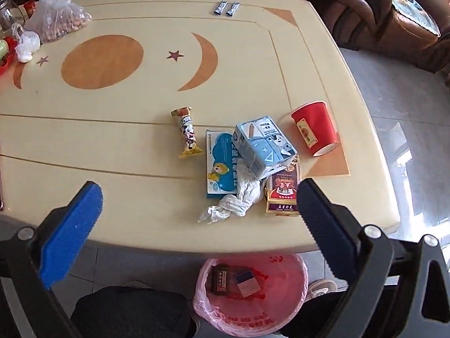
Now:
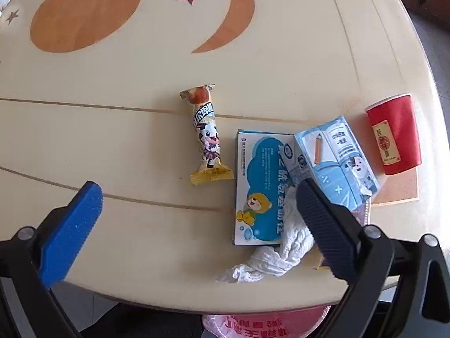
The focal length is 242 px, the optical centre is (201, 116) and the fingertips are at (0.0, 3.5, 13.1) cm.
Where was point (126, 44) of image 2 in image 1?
[135, 85]
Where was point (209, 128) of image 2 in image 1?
[189, 127]
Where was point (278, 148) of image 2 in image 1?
[231, 139]
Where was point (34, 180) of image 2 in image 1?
[66, 168]
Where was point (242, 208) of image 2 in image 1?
[211, 171]
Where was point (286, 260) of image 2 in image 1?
[242, 201]
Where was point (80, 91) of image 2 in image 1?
[104, 113]
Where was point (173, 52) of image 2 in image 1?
[166, 90]
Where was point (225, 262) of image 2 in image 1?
[202, 208]
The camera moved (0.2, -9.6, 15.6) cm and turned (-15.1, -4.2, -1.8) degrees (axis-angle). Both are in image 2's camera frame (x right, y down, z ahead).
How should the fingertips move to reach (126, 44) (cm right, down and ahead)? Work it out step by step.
In image 1: (135, 85)
Lens distortion: too large to triangulate
Depth by eye ≈ 30.0 cm
Right of the camera ≈ -9.9 cm
Down from the camera ≈ -9.5 cm
From the fingertips = (right, down, depth) − fingertips = (-9.9, -9.5, 30.0) − (0.0, 3.5, 13.1) = (-9.9, -13.0, 16.9) cm
Between the fingers? no
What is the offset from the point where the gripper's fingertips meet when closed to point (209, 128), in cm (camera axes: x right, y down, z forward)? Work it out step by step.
In image 1: (189, 127)
Lens distortion: small
Without the rotation = (189, 127) rotated by (15.1, 4.2, 1.8) degrees = (207, 62)
Parallax in y = 62 − 128 = -66 px
Pixels from centre = 62 − 116 = -54 px
Depth = (focal length × move down − pixels from centre × move ahead) ÷ parallax = (242 × (-9.6) − (-54) × 15.6) ÷ (-66) = (-2323.2 − (-842.4)) ÷ (-66) = -1480.8 ÷ (-66) = 22.4 cm
Right of the camera = (x − centre x) × depth ÷ focal length = (209 − 201) × 22.4 ÷ 242 = 0.7 cm
Down from the camera = (y − centre y) × depth ÷ focal length = (128 − 116) × 22.4 ÷ 242 = 1.1 cm
From the fingertips = (right, down, depth) − fingertips = (0.7, 1.1, 22.4) − (0.0, 3.5, 13.1) = (0.7, -2.4, 9.3) cm
Between the fingers? no
